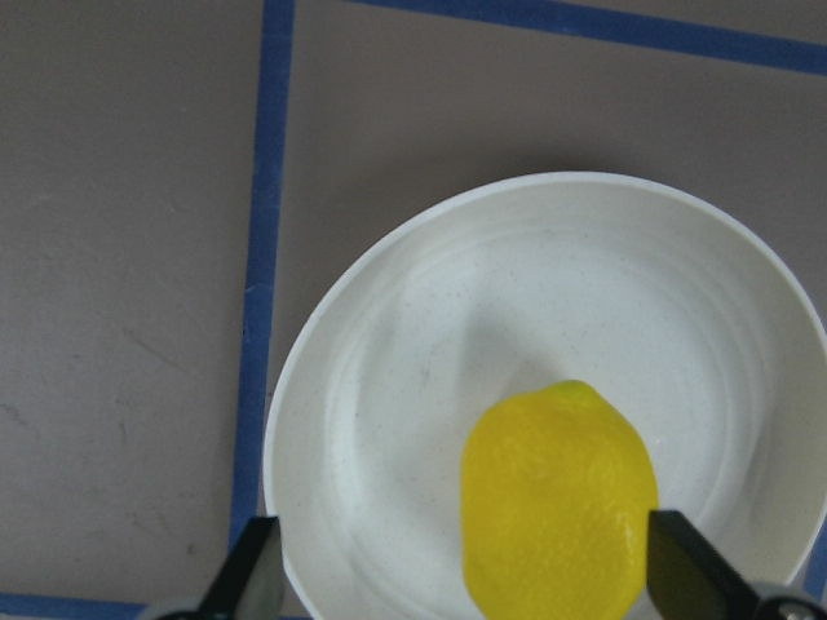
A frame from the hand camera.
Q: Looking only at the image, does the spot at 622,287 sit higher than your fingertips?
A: Yes.
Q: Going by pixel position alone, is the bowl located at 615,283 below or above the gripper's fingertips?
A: Above.
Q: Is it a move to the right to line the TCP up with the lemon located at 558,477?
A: Yes.
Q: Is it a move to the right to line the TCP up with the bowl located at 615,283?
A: Yes.
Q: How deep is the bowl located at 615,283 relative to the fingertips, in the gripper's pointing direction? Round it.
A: Approx. 6 cm.
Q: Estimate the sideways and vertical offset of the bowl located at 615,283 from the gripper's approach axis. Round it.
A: Right 6 cm, up 6 cm.
